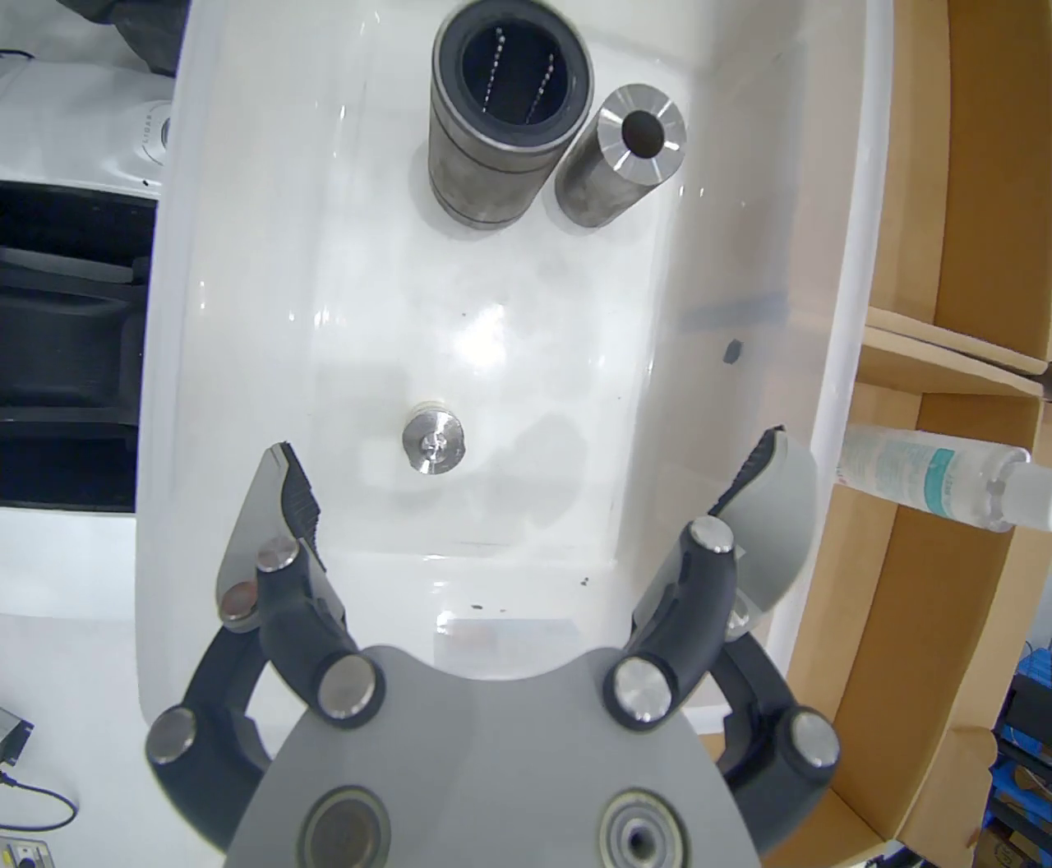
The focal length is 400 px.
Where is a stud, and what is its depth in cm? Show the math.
Location: (435, 443)
Opposite edges: (428, 404), (437, 475)
Size in pixels = sqrt((437 - 428)^2 + (475 - 404)^2) = 72 px
Physical size ≈ 2.8 cm
Distance = focal length * physical size / size in pixels = 400 * 2.8 / 72 = 15.6 cm
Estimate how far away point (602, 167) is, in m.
0.148
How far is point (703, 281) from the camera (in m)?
0.185
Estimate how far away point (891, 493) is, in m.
0.194
